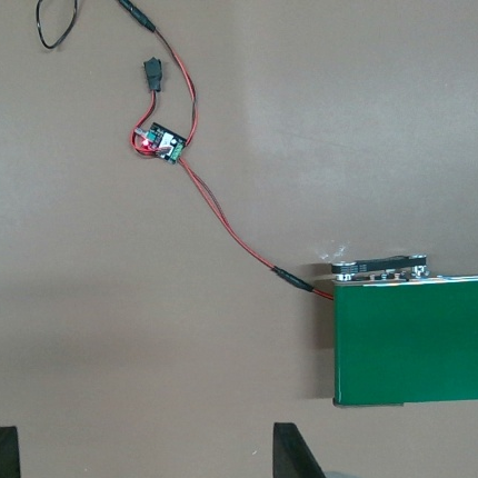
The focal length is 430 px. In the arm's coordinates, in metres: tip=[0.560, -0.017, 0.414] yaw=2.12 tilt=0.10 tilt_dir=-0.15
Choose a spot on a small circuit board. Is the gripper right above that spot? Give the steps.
Small circuit board: pixel (163, 141)
Where the gripper would land: (187, 267)
Error right in the picture ≈ -0.027 m
Error up in the picture ≈ 0.163 m
Picture right, in the arm's axes = (cos(yaw), sin(yaw)) = (cos(2.12), sin(2.12)) = (-0.522, 0.853)
Picture up, in the arm's axes = (-sin(yaw), cos(yaw)) = (-0.853, -0.522)
Move = error right × picture right + error up × picture up = -0.027 × (-0.522, 0.853) + 0.163 × (-0.853, -0.522) = (-0.125, -0.108) m
Goal = tip + move = (0.560, -0.017) + (-0.125, -0.108) = (0.435, -0.125) m
Distance to move = √((-0.125)² + (-0.108)²) = 0.165 m
Lined up (within 0.02 m)? 0.165 ≥ 0.02, so no
